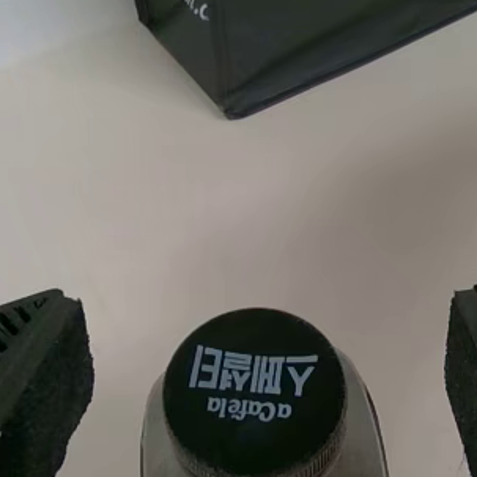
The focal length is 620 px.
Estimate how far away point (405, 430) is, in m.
0.294
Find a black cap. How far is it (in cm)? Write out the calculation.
Location: (255, 381)
Opposite edges: (164, 404), (345, 404)
Apparent size = 345 - 164 = 181 px
True size ≈ 3.7 cm
Distance = focal length * true size / apparent size = 620 * 3.7 / 181 = 12.7 cm
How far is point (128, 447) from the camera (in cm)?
28.6
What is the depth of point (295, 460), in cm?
12.0
